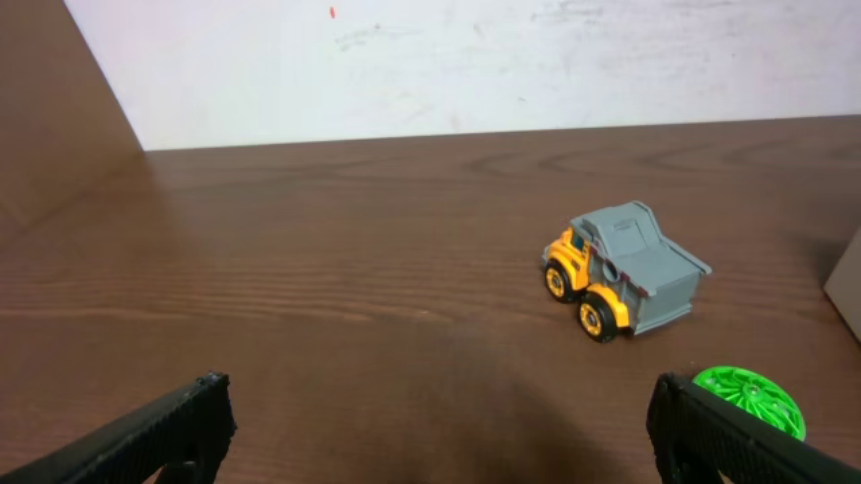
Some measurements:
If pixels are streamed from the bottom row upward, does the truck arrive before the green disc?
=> no
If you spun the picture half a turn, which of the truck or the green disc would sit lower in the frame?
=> the truck
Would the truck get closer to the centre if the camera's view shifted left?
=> no
